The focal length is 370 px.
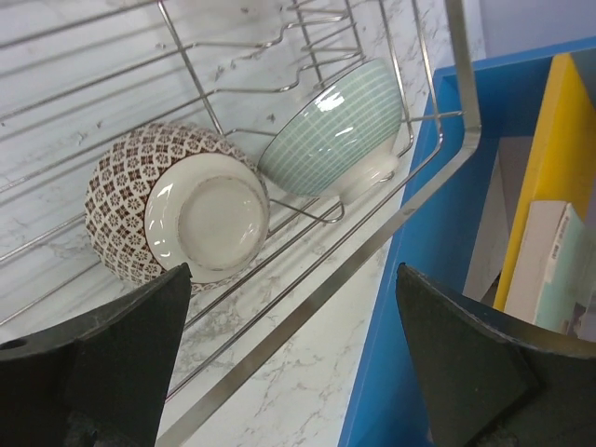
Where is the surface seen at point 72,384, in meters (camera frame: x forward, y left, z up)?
(0.071, 0.044, -0.032)

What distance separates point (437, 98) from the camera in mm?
453

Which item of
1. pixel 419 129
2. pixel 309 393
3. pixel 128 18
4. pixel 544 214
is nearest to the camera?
pixel 128 18

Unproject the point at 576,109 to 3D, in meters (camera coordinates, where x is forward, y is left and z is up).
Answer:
(0.384, -0.299, 0.122)

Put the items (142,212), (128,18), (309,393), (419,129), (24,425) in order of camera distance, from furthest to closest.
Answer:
(419,129) > (309,393) > (128,18) > (142,212) > (24,425)

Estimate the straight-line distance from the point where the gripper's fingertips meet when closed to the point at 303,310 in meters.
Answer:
0.081

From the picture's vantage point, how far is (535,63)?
1.231 feet

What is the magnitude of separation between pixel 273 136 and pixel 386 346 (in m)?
0.298

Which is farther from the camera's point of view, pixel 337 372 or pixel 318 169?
pixel 337 372

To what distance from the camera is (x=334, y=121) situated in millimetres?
200

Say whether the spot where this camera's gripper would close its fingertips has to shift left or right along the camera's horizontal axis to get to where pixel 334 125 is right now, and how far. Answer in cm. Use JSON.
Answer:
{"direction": "right", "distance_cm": 2.3}

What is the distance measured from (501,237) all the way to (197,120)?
0.584m

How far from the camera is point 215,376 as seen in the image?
31.5 cm

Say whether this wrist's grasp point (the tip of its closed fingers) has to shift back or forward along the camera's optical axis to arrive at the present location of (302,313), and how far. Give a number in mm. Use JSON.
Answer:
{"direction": "forward", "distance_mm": 72}

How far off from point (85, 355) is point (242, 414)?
304 millimetres

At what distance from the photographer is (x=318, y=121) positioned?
0.653ft

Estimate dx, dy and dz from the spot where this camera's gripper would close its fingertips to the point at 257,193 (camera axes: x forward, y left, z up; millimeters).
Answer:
(63, 21, 39)

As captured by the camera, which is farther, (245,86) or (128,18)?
(245,86)

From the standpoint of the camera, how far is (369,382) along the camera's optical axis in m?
0.439

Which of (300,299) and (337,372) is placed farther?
(337,372)

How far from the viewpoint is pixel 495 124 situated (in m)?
0.534

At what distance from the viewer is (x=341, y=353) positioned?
41.7cm

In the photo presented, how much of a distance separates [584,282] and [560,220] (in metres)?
0.147

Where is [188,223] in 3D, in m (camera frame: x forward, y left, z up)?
(0.187, 0.055, 0.001)

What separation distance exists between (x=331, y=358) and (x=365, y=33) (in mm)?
350

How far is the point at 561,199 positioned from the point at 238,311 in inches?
14.19

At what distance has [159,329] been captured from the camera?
11.6 cm
